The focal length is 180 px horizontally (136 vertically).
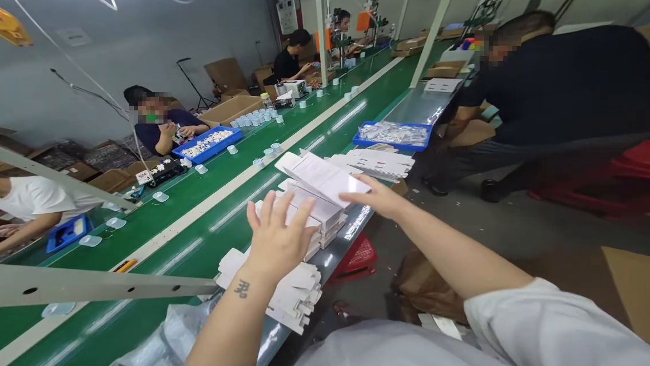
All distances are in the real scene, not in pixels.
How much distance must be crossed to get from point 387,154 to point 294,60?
6.546 ft

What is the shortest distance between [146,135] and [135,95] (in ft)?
1.06

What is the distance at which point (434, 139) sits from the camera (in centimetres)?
178.1

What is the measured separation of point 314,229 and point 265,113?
1415 millimetres

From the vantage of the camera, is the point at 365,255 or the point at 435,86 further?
the point at 435,86

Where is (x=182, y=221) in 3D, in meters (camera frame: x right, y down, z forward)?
(-0.658, 0.245, 0.707)

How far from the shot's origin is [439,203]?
179.5 centimetres

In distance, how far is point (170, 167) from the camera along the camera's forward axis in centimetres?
93.3

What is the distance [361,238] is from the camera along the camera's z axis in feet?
3.20

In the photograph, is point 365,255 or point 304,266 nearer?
point 304,266

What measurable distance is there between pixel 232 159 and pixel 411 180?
161.6 cm

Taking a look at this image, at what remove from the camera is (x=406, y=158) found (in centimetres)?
87.2

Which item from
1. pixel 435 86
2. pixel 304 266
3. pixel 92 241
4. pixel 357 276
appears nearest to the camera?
pixel 304 266

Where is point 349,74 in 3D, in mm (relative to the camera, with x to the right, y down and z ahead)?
(281, -1724, 2274)

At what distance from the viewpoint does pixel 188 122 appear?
1208 millimetres

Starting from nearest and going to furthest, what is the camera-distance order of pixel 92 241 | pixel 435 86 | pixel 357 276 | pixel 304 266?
pixel 304 266 → pixel 92 241 → pixel 357 276 → pixel 435 86

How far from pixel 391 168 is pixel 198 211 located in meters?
0.90

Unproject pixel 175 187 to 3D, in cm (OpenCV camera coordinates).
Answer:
(-85.5, 4.1, 86.3)

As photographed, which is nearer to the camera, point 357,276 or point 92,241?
point 92,241

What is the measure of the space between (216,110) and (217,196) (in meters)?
1.33

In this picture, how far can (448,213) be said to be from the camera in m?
1.78

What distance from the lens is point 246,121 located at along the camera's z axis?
1.32m

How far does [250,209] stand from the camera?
0.27m
